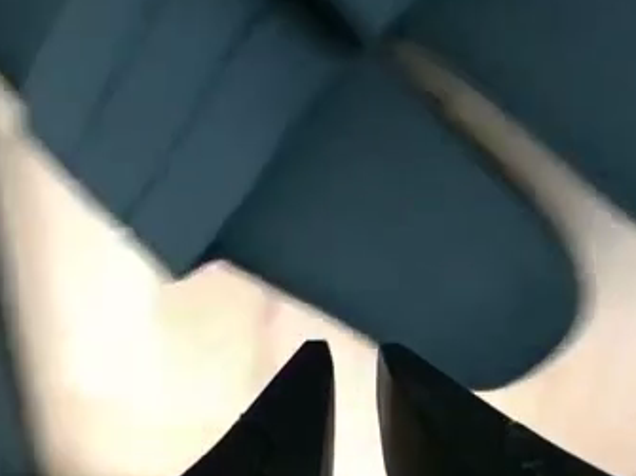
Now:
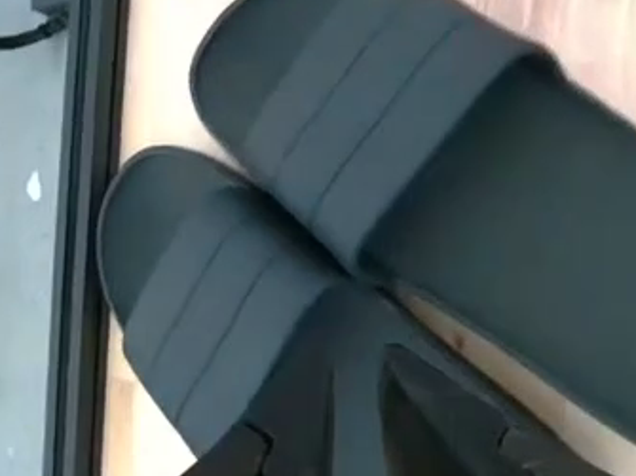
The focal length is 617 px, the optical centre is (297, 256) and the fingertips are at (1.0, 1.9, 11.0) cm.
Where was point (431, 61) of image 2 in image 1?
out of view
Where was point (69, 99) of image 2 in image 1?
out of view
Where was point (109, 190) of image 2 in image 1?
out of view
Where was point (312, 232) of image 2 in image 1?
out of view
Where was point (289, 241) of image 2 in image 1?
out of view
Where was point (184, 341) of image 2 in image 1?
[123, 129]
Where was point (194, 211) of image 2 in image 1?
out of view
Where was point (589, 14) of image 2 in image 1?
out of view
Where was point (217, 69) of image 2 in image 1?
out of view
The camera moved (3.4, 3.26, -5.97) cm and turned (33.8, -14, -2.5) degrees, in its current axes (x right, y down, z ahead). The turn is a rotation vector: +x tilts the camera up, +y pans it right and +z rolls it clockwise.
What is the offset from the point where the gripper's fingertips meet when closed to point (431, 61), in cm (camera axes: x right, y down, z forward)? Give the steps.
Same point in image 1: out of view, so can't triangulate
Depth ≈ 18.2 cm
Right of the camera = (x − centre x) × depth / focal length = (431 − 297) × 18.2 / 617 = 4.0 cm
Down from the camera = (y − centre y) × depth / focal length = (61 − 256) × 18.2 / 617 = -5.8 cm
Offset = (right, down, depth) − fingertips = (4.0, -5.8, 18.2) − (1.0, 1.9, 11.0) = (3.0, -7.7, 7.2) cm
Is that point where the fingertips would close? no
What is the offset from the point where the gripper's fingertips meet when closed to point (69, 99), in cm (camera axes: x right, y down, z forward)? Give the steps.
Same point in image 1: out of view, so can't triangulate
Depth ≈ 28.9 cm
Right of the camera = (x − centre x) × depth / focal length = (69 − 297) × 28.9 / 617 = -10.7 cm
Down from the camera = (y − centre y) × depth / focal length = (99 − 256) × 28.9 / 617 = -7.4 cm
Offset = (right, down, depth) − fingertips = (-10.7, -7.4, 28.9) − (1.0, 1.9, 11.0) = (-11.7, -9.3, 17.9) cm
Is that point where the fingertips would close? no
